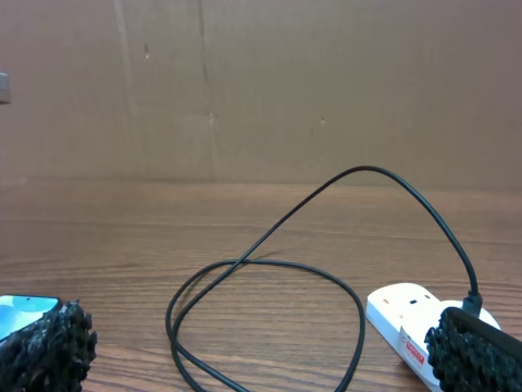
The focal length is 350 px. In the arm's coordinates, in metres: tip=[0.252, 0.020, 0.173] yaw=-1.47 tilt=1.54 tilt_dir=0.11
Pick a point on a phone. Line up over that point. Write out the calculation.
Phone: pixel (13, 310)
Going straight down, the gripper lands: below the image
Error right in the image ≈ -0.260 m
Error up in the image ≈ 0.190 m
Image right, in the arm's axes = (cos(yaw), sin(yaw)) = (cos(-1.47), sin(-1.47)) = (0.101, -0.995)
Image up, in the arm's axes = (-sin(yaw), cos(yaw)) = (0.995, 0.101)
Move = error right × image right + error up × image up = -0.260 × (0.101, -0.995) + 0.190 × (0.995, 0.101) = (0.163, 0.278) m
Goal = tip + move = (0.252, 0.020) + (0.163, 0.278) = (0.415, 0.298) m
Length of the move = √(0.163² + 0.278²) = 0.322 m
Lined up already (within 0.02 m)? 0.322 ≥ 0.02, so no
